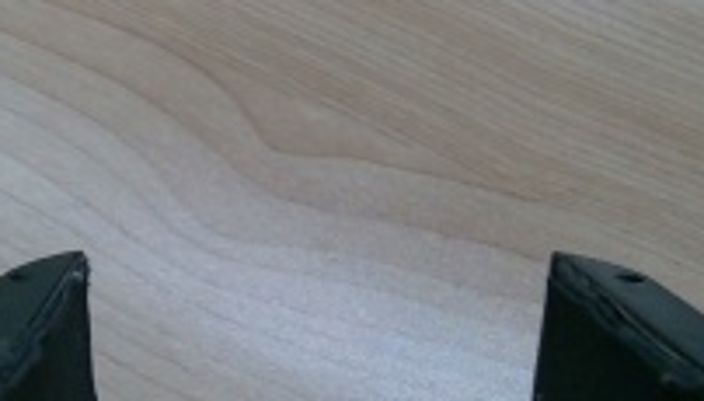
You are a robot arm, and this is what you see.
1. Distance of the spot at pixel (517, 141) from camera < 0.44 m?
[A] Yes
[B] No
A
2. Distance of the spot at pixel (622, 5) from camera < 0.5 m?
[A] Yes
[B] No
A
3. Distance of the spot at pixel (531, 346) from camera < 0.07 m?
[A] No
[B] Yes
A
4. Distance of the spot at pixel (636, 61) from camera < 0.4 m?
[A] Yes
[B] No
A
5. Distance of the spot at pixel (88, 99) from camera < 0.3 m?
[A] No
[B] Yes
B
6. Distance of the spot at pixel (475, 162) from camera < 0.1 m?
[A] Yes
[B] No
B
